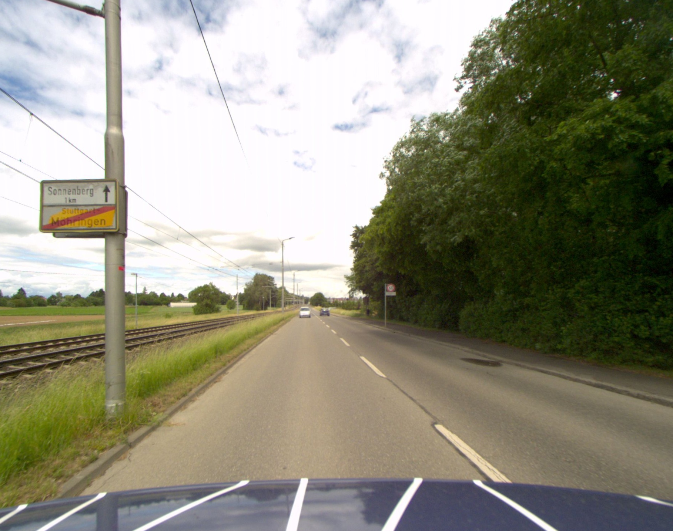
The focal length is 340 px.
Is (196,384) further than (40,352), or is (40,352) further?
(40,352)

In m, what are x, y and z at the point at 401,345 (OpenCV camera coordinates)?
(2.63, 3.40, 14.11)

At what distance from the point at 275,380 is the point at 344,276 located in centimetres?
4421

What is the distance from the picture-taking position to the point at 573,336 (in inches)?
398

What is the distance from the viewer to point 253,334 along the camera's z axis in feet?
51.9

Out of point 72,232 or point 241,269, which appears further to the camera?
point 241,269

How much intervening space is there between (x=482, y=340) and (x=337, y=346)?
20.8 feet

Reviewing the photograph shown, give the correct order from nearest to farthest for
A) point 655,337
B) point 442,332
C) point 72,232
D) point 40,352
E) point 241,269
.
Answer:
1. point 72,232
2. point 655,337
3. point 40,352
4. point 442,332
5. point 241,269

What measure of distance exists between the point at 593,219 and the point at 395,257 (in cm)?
1042

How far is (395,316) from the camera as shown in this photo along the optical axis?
36134mm

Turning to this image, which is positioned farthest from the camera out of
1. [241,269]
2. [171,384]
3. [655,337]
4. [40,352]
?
[241,269]

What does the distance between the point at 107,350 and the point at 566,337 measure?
16242 millimetres

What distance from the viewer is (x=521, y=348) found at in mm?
12429

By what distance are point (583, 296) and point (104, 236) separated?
1144 cm

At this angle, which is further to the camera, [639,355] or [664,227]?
[639,355]

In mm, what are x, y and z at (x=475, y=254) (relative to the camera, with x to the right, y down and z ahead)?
(6413, -395, 16874)

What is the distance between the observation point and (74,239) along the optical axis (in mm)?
3874

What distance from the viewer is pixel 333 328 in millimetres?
23830

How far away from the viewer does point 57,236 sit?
386 cm

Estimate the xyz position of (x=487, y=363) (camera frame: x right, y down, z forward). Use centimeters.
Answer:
(435, 290, 1005)

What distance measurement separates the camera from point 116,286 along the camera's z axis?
3990 millimetres

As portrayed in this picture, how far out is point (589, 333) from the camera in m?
9.53

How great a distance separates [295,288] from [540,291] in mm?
58257
